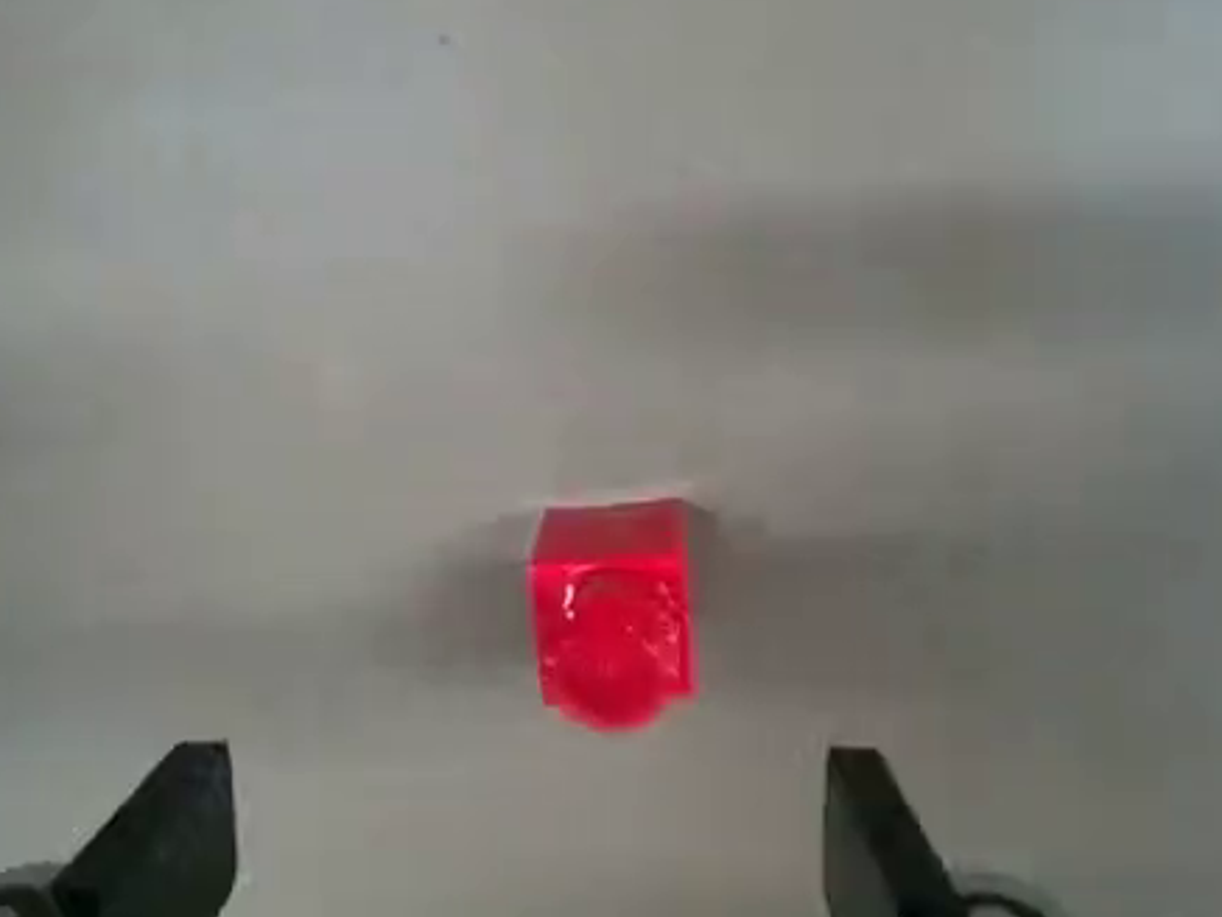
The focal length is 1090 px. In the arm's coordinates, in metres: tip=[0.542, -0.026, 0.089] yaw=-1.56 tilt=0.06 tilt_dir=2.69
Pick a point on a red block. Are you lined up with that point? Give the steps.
Red block: pixel (611, 613)
Going straight down, the gripper lands at: (562, 623)
Gap right in the image ≈ 0.010 m
Gap up in the image ≈ 0.002 m
Image right, in the arm's axes = (cos(yaw), sin(yaw)) = (cos(-1.56), sin(-1.56)) = (0.011, -1.000)
Image up, in the arm's axes = (-sin(yaw), cos(yaw)) = (1.000, 0.011)
Move = gap right * image right + gap up * image up = 0.010 * (0.011, -1.000) + 0.002 * (1.000, 0.011) = (0.002, -0.010) m
Target = tip + move = (0.542, -0.026) + (0.002, -0.010) = (0.544, -0.036) m
Distance to move = sqrt(0.002^2 + (-0.010)^2) = 0.010 m
Lined up (within 0.02 m)? 0.010 < 0.02, so yes
